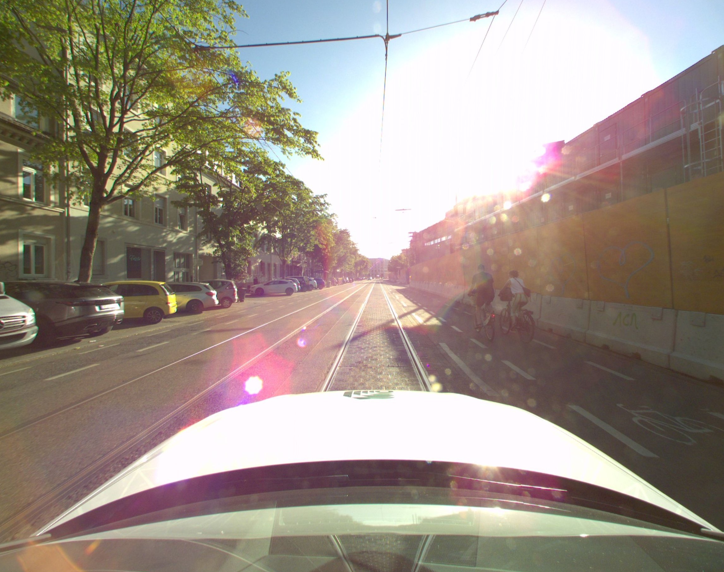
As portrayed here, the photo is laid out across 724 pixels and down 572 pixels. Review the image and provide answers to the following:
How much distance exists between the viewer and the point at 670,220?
16.5 feet

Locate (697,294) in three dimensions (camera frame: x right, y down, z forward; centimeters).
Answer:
(519, 13, 471)

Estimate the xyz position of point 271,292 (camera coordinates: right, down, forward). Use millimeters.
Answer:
(-8427, 593, 28622)

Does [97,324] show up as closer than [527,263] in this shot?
Yes

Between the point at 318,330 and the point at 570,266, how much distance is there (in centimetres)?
687

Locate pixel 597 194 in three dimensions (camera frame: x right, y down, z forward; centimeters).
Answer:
(1164, -446, 1486)

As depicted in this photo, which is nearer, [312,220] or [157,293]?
[157,293]

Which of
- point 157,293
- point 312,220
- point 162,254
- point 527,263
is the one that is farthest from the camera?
point 312,220

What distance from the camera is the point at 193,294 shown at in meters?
14.8

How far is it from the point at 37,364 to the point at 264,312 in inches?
339

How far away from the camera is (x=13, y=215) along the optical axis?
1207cm

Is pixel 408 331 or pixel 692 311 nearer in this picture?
pixel 692 311

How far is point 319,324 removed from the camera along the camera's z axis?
9990 mm

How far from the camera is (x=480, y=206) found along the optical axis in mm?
25507

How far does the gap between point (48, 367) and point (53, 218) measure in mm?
11604

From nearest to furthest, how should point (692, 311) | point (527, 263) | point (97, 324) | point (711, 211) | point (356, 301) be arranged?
1. point (711, 211)
2. point (692, 311)
3. point (97, 324)
4. point (527, 263)
5. point (356, 301)

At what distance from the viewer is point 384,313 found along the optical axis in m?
12.7

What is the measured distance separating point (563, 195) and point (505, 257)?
928 centimetres

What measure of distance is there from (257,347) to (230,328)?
369cm

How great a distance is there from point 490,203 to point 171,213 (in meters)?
24.9

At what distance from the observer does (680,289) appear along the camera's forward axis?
496 cm

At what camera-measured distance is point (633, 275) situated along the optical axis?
5.85m

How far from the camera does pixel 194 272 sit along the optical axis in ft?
78.4
